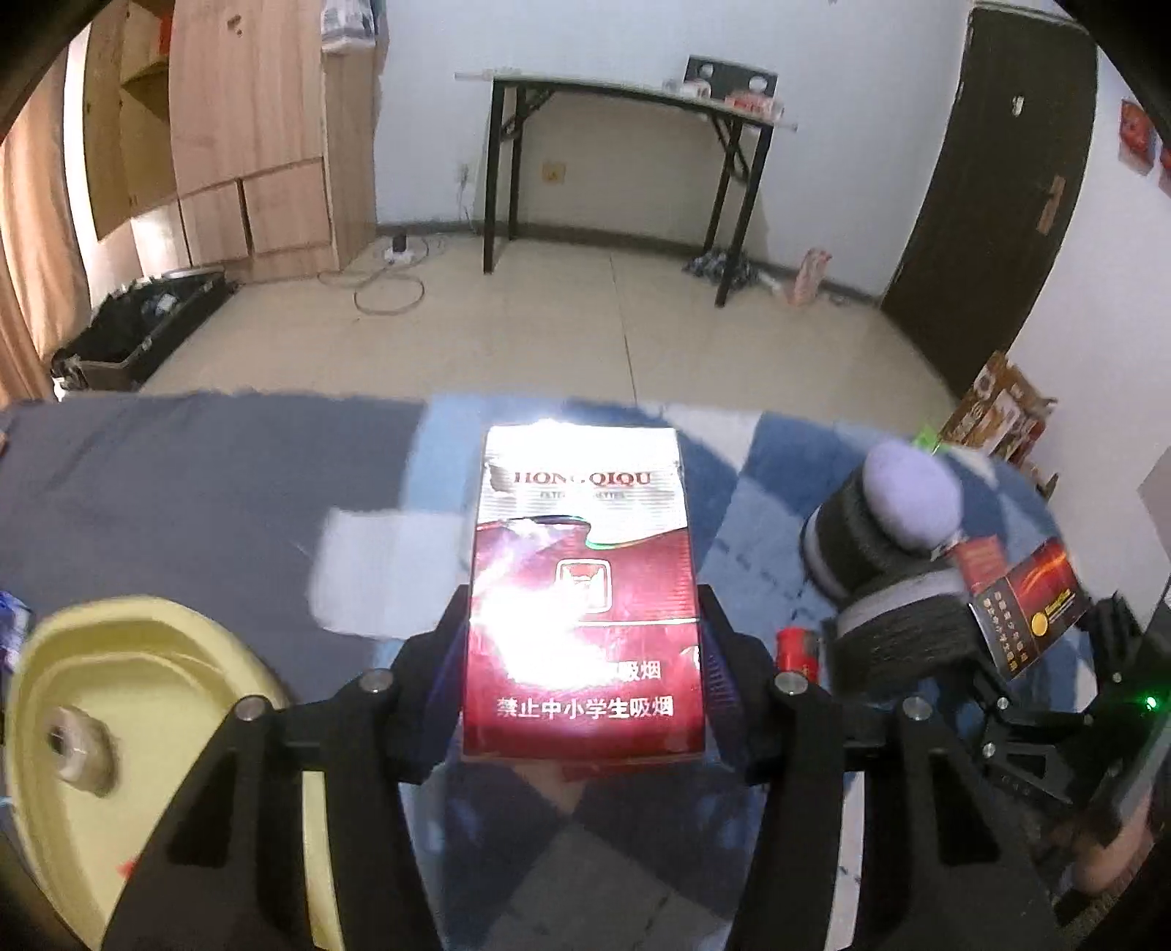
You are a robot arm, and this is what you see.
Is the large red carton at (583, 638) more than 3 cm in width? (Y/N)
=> Y
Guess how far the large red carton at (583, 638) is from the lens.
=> 97 mm
